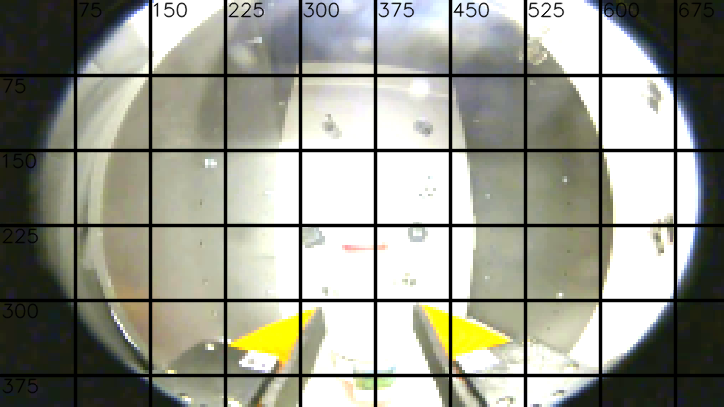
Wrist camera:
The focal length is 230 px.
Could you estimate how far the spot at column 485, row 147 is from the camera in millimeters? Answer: 353 millimetres
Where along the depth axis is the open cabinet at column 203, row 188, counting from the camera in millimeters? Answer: 132 millimetres
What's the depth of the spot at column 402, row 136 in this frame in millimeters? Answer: 401 millimetres
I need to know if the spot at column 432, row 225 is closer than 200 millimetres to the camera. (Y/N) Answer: N
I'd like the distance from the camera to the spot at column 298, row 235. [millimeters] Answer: 341 millimetres
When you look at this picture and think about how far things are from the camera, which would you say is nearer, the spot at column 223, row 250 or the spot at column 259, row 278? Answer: The spot at column 223, row 250
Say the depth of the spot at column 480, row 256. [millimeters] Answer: 360 millimetres
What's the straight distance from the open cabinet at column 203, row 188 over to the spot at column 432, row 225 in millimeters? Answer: 350 millimetres
